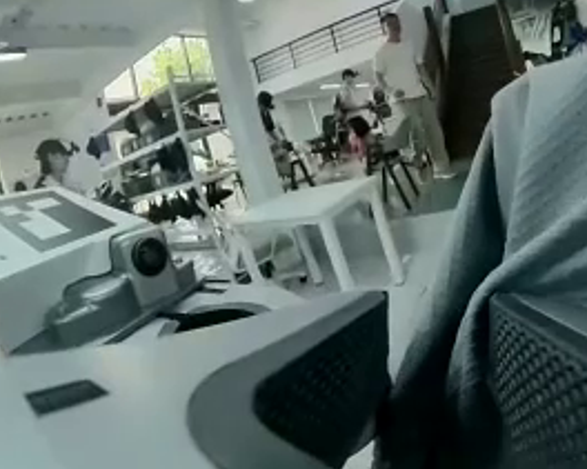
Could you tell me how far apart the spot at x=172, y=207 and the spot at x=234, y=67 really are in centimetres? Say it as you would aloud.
One hundred sixty-six centimetres.
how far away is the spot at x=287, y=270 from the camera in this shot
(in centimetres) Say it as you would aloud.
Three hundred three centimetres.
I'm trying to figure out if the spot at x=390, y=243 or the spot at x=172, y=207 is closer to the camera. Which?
The spot at x=390, y=243.
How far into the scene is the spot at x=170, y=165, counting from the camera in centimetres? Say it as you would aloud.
Three hundred twenty-two centimetres.
